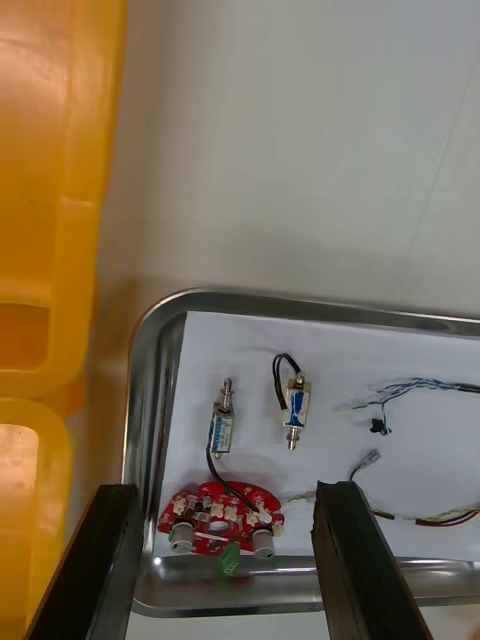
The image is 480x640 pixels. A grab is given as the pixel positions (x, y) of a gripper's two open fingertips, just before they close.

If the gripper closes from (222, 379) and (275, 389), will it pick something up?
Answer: No

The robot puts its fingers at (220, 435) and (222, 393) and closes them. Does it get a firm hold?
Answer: No

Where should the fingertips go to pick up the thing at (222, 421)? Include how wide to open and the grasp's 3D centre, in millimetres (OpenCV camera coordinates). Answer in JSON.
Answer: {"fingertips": [[195, 411], [248, 413]], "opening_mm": 37, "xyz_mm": [-6, 70, 268]}

